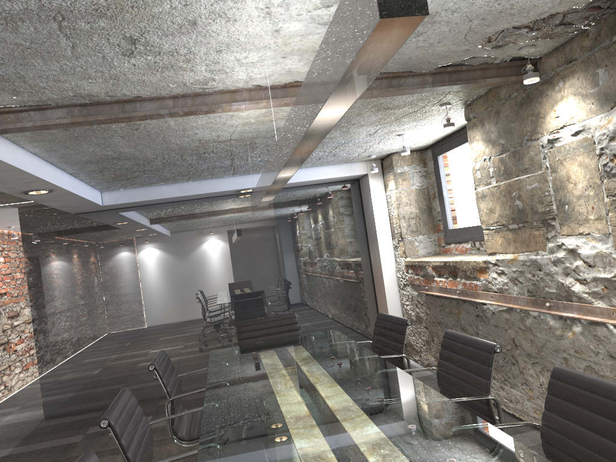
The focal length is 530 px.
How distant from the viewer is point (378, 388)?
7.24 feet

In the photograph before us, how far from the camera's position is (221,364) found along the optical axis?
10.5 feet

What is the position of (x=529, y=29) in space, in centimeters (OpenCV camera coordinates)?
(100, -91, 241)

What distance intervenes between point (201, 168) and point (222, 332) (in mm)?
1927

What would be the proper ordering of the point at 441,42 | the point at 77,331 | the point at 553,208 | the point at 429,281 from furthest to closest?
the point at 77,331
the point at 429,281
the point at 553,208
the point at 441,42

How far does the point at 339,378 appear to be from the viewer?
8.12ft

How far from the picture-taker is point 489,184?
351cm

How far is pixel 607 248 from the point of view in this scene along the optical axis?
2.52 metres

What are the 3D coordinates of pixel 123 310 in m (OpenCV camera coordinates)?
(-1.92, 0.83, 5.55)

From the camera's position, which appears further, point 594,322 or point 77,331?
point 77,331

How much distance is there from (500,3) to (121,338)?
190 inches

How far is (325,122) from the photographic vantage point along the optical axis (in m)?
1.31

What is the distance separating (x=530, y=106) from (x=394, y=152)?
246cm

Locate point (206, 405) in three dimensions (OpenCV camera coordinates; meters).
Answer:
(-0.45, 0.76, 2.34)

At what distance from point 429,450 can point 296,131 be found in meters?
0.98

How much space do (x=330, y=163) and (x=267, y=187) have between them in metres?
3.02

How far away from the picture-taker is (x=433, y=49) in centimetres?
245

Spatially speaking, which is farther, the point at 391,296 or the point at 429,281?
the point at 391,296

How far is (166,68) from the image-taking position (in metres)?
2.22

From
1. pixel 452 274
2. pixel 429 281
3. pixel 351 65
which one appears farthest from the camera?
pixel 429 281

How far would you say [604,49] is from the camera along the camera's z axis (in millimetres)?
2371

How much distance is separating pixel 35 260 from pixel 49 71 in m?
3.91

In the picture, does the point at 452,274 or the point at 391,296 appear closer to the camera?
the point at 452,274
